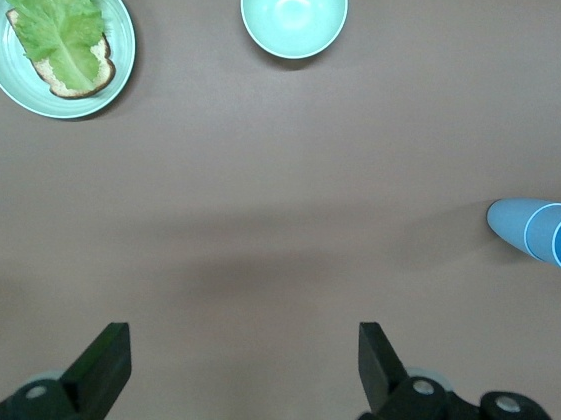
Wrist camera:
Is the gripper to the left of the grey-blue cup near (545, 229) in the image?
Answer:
Yep.
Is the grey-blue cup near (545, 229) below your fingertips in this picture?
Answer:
Nope.
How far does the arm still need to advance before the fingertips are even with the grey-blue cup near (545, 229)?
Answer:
Close to 295 mm.
